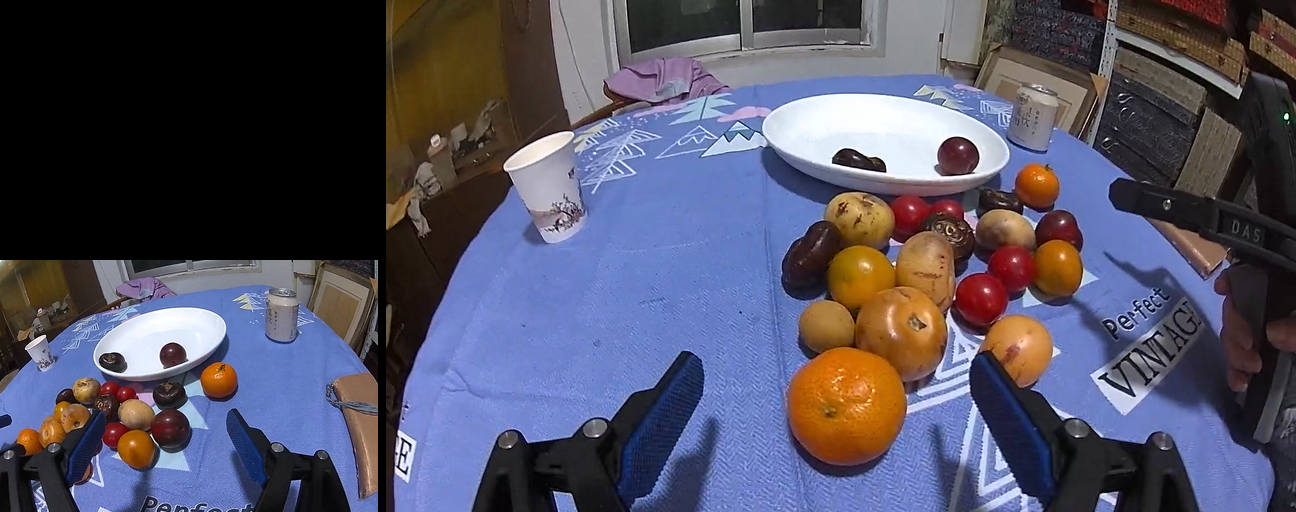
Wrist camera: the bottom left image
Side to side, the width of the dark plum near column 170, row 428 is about 3.8 cm.
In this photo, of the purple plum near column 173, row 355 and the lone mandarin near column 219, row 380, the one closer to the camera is the lone mandarin.
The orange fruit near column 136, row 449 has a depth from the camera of 14.9 cm.
